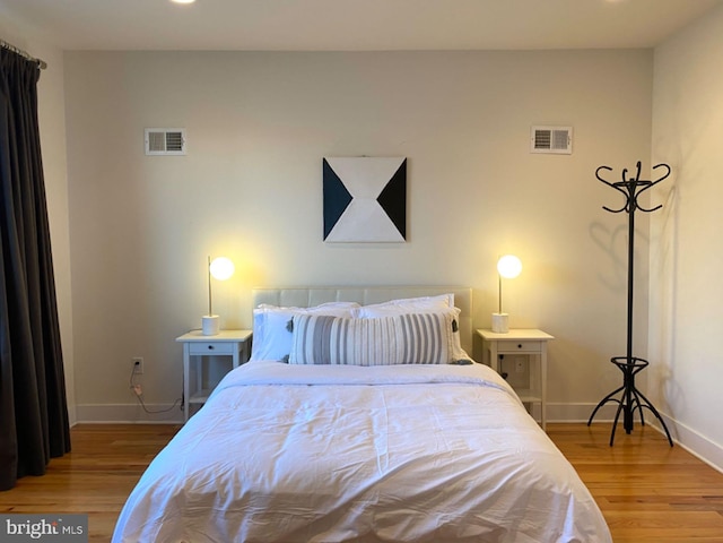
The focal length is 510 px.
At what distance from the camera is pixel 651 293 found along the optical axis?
358cm

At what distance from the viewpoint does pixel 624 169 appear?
3.57 m

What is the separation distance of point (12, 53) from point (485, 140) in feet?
9.60

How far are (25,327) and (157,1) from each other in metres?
1.93

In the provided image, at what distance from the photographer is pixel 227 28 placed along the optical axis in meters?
3.16

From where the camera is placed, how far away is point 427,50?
11.5 feet

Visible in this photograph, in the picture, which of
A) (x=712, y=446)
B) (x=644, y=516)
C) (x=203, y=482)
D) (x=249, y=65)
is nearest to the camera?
(x=203, y=482)

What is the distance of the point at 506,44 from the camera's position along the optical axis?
342cm

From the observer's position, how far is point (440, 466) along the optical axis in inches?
67.5

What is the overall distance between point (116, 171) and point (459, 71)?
250 centimetres

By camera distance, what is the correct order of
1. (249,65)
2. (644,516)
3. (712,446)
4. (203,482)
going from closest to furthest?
(203,482) < (644,516) < (712,446) < (249,65)

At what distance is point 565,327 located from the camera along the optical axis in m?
3.63

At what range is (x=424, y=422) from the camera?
6.73ft

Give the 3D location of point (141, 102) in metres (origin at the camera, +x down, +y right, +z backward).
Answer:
(-1.18, -1.54, -3.56)

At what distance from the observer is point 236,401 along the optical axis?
234cm

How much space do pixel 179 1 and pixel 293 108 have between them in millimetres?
992

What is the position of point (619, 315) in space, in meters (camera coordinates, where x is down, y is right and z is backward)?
(0.31, 1.84, -3.62)

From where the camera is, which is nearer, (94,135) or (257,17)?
(257,17)

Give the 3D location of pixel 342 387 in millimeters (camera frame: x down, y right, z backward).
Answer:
(577, -93, -2527)

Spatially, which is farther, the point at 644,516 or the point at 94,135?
the point at 94,135

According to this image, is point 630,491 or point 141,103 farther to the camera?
point 141,103

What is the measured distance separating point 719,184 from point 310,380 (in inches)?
101

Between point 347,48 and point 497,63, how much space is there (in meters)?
1.05
